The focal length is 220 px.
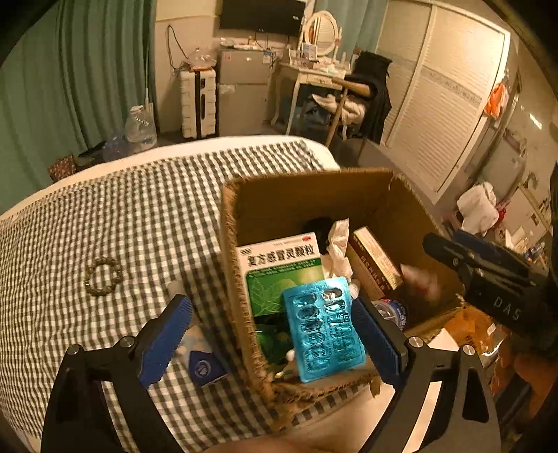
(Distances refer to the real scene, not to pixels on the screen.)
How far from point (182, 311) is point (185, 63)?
76.64 inches

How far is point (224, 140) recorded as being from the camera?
53.2 centimetres

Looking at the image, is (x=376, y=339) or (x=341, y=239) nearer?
(x=376, y=339)

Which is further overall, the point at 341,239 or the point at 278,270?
the point at 341,239

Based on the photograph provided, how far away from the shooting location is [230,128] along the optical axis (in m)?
1.645

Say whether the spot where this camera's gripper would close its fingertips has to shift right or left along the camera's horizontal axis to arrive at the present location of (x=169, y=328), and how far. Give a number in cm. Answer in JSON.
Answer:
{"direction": "left", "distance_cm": 4.5}

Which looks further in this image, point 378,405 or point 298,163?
point 298,163

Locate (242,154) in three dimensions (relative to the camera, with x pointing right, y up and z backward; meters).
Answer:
(-0.068, 0.202, -0.491)

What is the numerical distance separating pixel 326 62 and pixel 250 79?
0.813 metres

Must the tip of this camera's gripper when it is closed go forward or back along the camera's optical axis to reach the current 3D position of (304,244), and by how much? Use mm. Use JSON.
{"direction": "forward", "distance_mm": 93}

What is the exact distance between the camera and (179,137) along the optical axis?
1.631 metres

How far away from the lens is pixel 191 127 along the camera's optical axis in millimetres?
1469

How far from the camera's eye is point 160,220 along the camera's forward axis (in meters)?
0.365

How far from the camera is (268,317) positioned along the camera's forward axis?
210mm

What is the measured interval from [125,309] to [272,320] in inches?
9.25

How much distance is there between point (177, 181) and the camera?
41.6 cm

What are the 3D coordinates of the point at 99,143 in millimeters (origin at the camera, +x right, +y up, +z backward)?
(-1711, 951, -1489)

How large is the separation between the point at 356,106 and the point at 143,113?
152.7cm

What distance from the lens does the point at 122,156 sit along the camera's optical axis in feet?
3.990

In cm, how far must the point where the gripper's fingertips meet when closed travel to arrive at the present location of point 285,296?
7.8

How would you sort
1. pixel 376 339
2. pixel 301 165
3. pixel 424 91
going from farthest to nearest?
1. pixel 424 91
2. pixel 301 165
3. pixel 376 339

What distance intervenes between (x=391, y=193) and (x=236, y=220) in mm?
252

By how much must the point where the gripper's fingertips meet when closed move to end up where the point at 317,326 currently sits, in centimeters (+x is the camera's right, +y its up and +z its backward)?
(4.4, -4.7, -5.4)

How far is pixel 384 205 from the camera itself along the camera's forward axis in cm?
33.3

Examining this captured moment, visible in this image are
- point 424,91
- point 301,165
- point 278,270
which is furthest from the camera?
point 424,91

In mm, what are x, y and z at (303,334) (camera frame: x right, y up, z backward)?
(30, -88, -182)

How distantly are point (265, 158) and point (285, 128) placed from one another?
1.674 meters
